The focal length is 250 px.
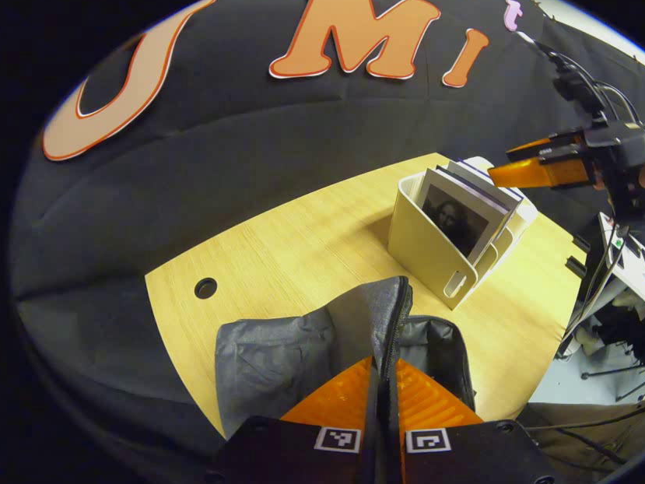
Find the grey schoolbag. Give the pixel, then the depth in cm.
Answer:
(271, 354), 36.8 cm

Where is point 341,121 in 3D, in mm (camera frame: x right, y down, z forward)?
(29, -333, 544)

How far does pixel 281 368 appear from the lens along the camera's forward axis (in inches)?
13.82

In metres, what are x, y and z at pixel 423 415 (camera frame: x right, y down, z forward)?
(0.035, 0.077, 0.068)

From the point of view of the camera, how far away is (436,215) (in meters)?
0.419

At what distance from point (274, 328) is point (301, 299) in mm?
90

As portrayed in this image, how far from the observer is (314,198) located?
70.1 centimetres

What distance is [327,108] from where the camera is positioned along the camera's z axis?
489 mm

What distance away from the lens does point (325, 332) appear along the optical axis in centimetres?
39.8

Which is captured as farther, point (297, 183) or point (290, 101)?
point (297, 183)

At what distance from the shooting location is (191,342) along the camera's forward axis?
40.4 cm

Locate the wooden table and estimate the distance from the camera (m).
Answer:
[287, 241], 0.584 m

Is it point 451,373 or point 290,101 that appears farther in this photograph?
point 290,101

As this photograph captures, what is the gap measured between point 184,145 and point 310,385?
0.521 meters

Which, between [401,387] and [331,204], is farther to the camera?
[331,204]

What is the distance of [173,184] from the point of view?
1.426 ft

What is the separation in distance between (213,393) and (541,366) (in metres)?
0.657

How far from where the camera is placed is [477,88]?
1.965ft

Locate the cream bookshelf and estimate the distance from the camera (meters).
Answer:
(419,245), 0.441 meters

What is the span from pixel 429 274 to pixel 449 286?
50 millimetres
